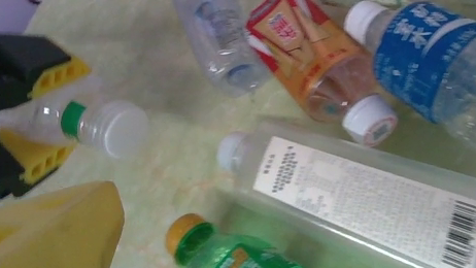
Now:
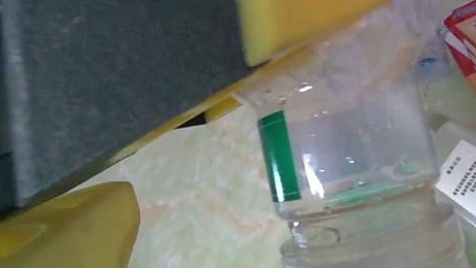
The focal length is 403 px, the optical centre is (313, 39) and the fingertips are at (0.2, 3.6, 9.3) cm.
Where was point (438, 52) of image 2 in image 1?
[248, 56]
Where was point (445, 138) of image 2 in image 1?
[260, 139]
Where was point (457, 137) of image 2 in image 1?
[270, 134]
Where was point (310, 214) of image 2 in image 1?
out of view
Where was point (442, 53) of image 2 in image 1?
[252, 56]
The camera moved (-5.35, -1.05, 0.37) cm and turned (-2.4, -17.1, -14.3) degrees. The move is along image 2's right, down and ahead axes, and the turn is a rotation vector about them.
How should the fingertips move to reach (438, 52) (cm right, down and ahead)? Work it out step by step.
Same point in image 1: (248, 56)
Lens distortion: small
Corrected for the turn = (248, 56) rotated by (2.4, 17.1, 14.3) degrees = (368, 38)
Shift in x = 368 - 438 = -70 px
Pixels from centre = 368 - 313 = 55 px
Depth = (focal length * move right - pixels from centre * move ahead) / shift = (403 * (-5.35) - 55 * 0.37) / (-70) = (-2156.05 - 20.35) / (-70) = -2176.4 / (-70) = 31.1 cm
Right of the camera = (x - centre x) * depth / focal length = (438 - 313) * 31.1 / 403 = 9.6 cm
Down from the camera = (y - centre y) * depth / focal length = (52 - 39) * 31.1 / 403 = 1.0 cm
Offset = (right, down, depth) - fingertips = (9.6, 1.0, 31.1) - (0.2, 3.6, 9.3) = (9.4, -2.6, 21.8) cm
Between the fingers? no
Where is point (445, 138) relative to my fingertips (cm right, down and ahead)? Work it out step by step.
Same point in image 1: (260, 139)
Lens distortion: small
Corrected for the turn = (260, 139) rotated by (2.4, 17.1, 14.3) degrees = (359, 120)
Shift in x = 359 - 445 = -86 px
Pixels from centre = 359 - 313 = 46 px
Depth = (focal length * move right - pixels from centre * move ahead) / shift = (403 * (-5.35) - 46 * 0.37) / (-86) = (-2156.05 - 17.02) / (-86) = -2173.07 / (-86) = 25.3 cm
Right of the camera = (x - centre x) * depth / focal length = (445 - 313) * 25.3 / 403 = 8.3 cm
Down from the camera = (y - centre y) * depth / focal length = (138 - 39) * 25.3 / 403 = 6.2 cm
Offset = (right, down, depth) - fingertips = (8.3, 6.2, 25.3) - (0.2, 3.6, 9.3) = (8.1, 2.6, 16.0) cm
Between the fingers? no
